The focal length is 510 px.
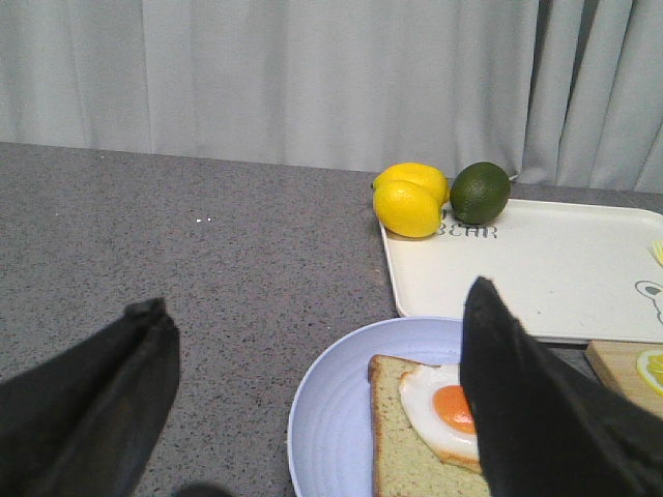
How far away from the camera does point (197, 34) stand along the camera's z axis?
2.087 ft

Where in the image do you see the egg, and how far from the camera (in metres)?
(445, 409), 0.319 metres

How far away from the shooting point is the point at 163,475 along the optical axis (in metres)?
0.30

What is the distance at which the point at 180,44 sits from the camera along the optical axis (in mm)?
641

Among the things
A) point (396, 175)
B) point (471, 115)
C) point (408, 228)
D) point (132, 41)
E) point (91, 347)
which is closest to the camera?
point (91, 347)

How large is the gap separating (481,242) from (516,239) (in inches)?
1.78

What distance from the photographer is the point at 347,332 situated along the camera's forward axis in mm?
426

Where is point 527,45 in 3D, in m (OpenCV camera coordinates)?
(0.243, -0.225, 0.638)

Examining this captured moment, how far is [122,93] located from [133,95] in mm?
13

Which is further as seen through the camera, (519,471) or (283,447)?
(283,447)

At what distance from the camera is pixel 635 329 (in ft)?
1.50

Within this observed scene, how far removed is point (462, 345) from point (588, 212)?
0.62m

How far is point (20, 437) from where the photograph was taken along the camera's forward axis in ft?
0.20

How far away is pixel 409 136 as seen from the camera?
0.72 metres

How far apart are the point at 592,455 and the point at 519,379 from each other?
0.75 inches

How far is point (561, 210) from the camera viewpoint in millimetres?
657

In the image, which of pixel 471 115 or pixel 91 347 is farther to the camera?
pixel 471 115

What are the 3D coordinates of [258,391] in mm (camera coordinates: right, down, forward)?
(-53, 119, 363)

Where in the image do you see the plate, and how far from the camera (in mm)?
(332,414), 342 mm
